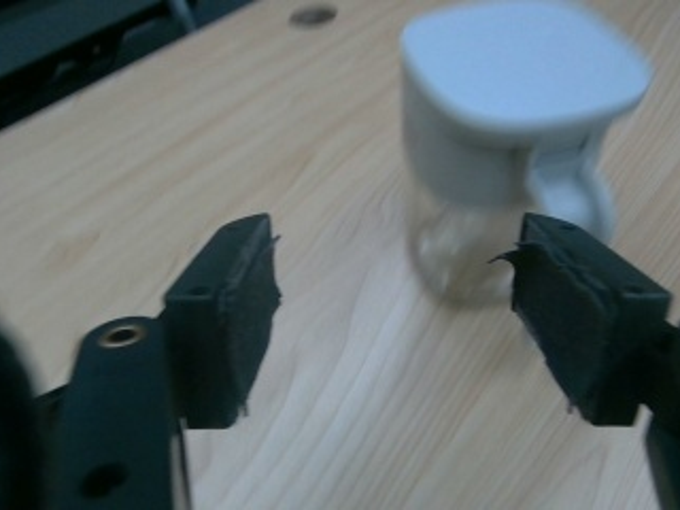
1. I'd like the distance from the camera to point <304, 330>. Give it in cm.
23.3
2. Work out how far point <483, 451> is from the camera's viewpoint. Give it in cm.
18.5
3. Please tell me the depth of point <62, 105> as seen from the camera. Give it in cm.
41.9
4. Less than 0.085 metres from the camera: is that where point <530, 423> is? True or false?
false
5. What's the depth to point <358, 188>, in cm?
29.7
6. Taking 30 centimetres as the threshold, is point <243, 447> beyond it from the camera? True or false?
false
